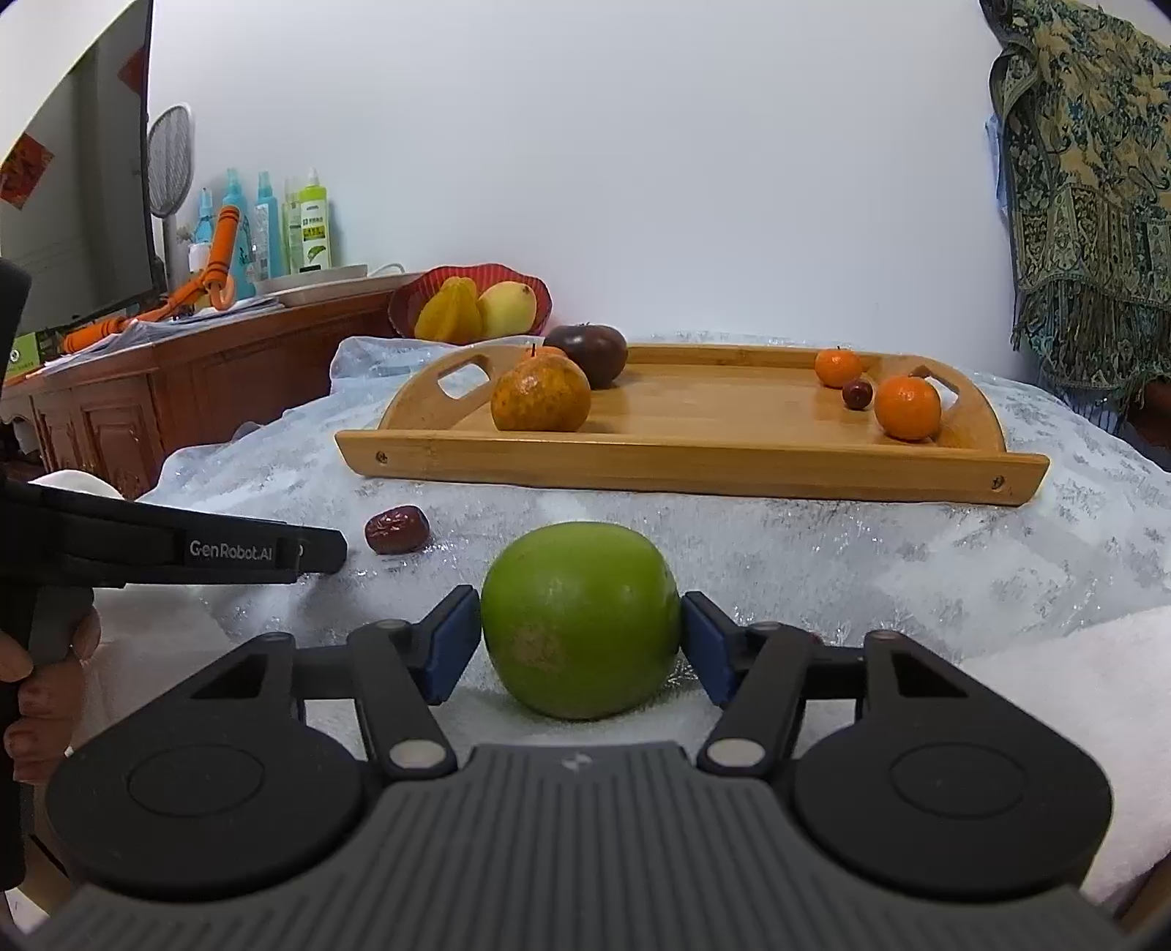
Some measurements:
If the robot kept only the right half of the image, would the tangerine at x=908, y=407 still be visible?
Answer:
Yes.
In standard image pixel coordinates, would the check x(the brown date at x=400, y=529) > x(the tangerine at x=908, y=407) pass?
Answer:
No.
